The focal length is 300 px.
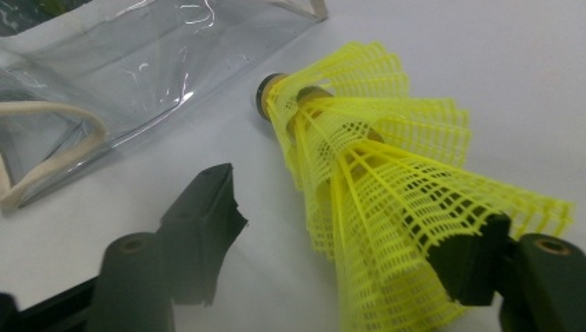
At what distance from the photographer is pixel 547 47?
172mm

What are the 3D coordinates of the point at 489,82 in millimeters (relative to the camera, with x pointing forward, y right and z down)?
(165, 109, -46)

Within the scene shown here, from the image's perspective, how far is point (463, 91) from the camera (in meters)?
0.164

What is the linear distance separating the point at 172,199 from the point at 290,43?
5.66 inches

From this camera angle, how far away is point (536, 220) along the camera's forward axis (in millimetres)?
98

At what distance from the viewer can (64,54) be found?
0.282 m

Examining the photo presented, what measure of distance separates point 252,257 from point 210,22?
22.3 cm

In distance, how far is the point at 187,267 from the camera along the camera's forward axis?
67 mm

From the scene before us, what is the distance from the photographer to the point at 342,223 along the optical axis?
82 millimetres

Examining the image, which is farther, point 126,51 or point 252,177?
point 126,51

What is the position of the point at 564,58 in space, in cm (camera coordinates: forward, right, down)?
(16.5, 15.0, -5.9)

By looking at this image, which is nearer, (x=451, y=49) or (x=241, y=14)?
(x=451, y=49)

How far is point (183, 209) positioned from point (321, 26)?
0.669 feet

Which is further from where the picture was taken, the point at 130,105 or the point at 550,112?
the point at 130,105

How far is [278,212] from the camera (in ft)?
0.455

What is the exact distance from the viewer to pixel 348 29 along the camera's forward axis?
0.222m

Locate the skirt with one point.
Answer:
(373, 181)

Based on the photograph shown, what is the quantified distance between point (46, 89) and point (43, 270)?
17.4 cm
